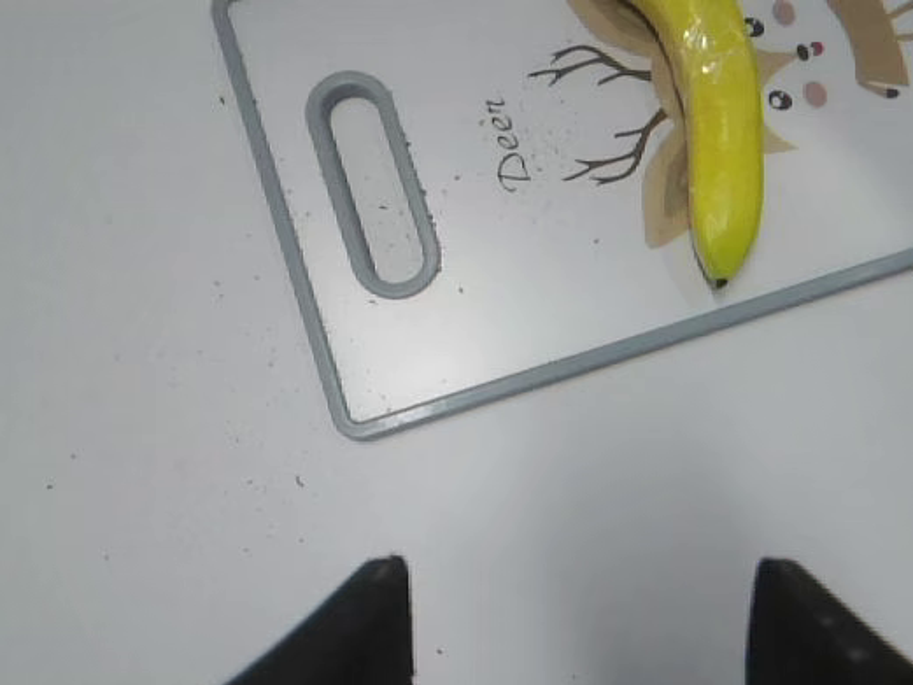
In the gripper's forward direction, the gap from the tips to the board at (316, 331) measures 26.5cm.
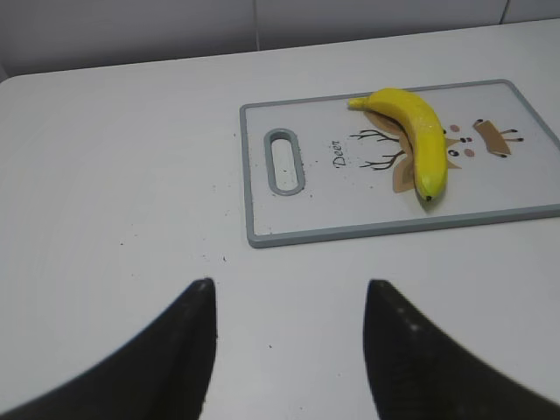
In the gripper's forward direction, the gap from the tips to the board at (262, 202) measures 31.4cm.
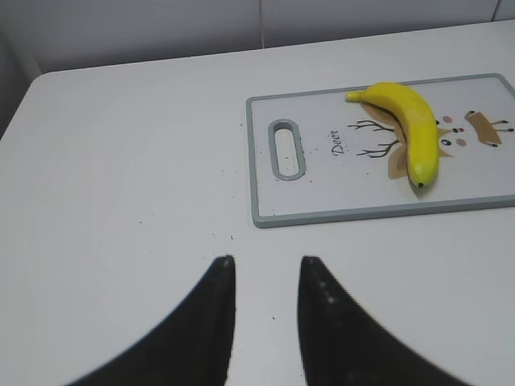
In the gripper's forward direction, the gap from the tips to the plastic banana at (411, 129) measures 34.1cm.
